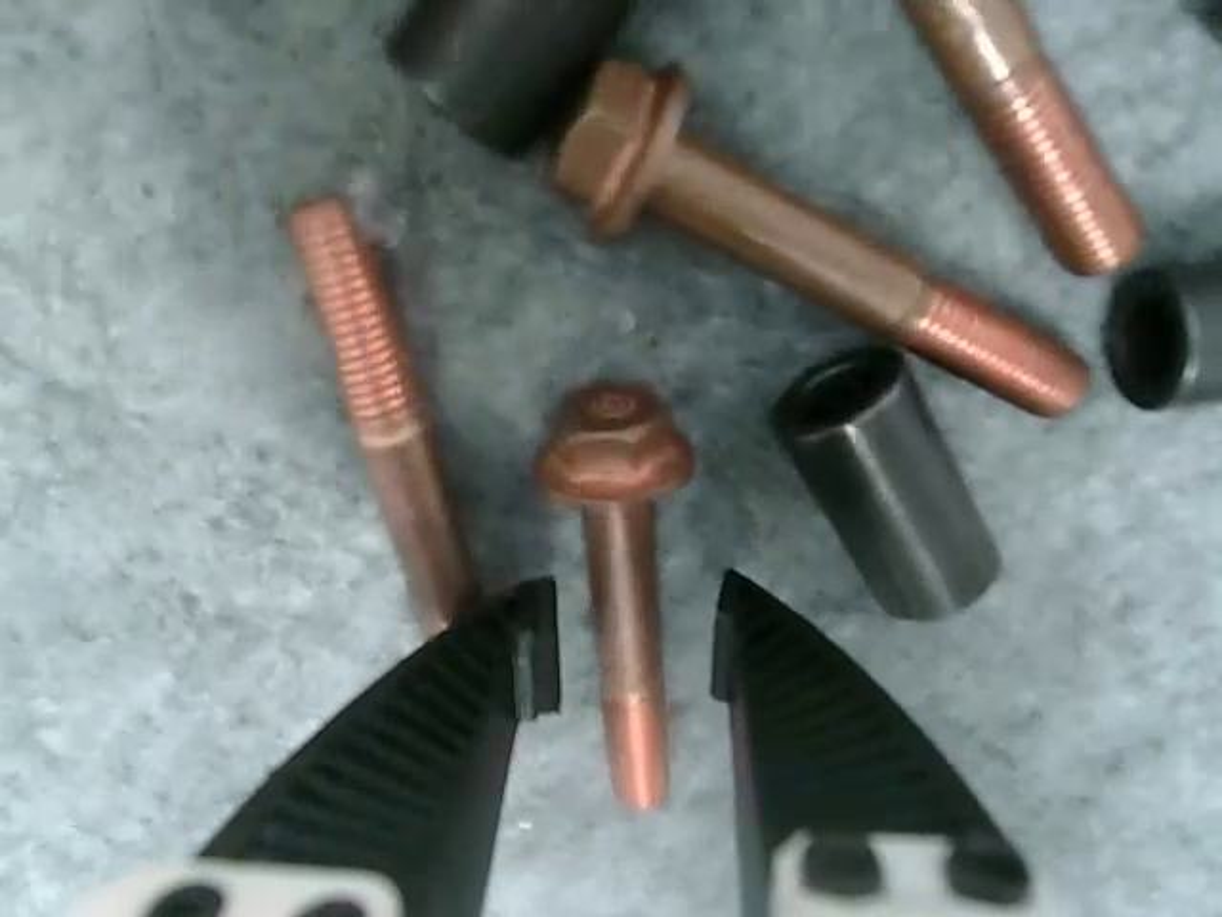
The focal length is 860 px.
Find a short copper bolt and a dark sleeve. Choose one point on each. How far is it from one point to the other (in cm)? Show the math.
Short copper bolt: pixel (615, 554), depth ≈ 11.5 cm
Dark sleeve: pixel (884, 478), depth ≈ 10.1 cm
Offset in the image plane ≈ 3.3 cm
Depth offset = 11.5 - 10.1 = 1.4 cm
Distance = sqrt(offset in the image plane^2 + depth offset^2) = sqrt(3.3^2 + 1.4^2) = 3.6 cm
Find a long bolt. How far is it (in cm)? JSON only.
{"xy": [802, 249], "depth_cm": 9.3}
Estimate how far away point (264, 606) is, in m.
0.127
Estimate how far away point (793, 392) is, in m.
0.108
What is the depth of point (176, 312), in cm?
10.3
